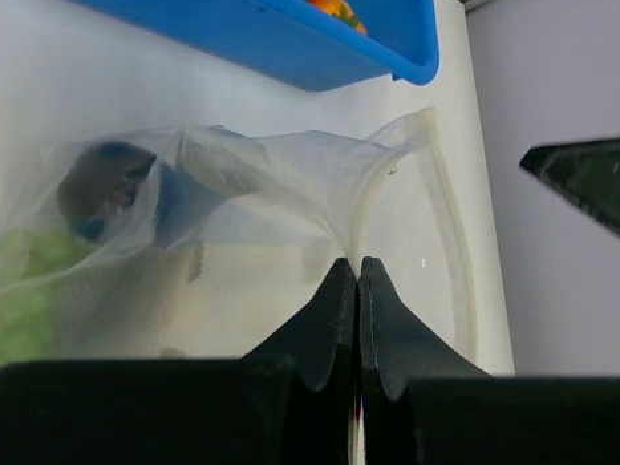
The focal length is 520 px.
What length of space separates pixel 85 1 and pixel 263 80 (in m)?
0.165

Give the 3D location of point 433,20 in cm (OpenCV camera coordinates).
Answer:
(11.7, -20.1, 47.3)

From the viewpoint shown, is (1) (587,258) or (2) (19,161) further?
(1) (587,258)

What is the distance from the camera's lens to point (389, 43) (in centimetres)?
48.7

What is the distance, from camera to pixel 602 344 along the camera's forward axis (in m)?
0.668

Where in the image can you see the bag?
(256, 170)

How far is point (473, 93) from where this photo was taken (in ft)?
2.590

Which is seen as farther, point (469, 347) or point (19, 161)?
point (469, 347)

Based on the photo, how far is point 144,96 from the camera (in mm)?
397

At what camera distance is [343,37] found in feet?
1.241

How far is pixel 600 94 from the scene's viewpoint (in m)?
0.690

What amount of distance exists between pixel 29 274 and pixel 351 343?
0.257m

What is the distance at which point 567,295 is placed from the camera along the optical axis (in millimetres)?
703

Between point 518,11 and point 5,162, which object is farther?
point 518,11

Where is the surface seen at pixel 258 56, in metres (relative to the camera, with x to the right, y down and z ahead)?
(-0.044, -0.149, 0.438)

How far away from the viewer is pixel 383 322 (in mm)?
96

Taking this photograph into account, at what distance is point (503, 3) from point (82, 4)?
68.8 cm

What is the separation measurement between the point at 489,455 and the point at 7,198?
0.351 metres
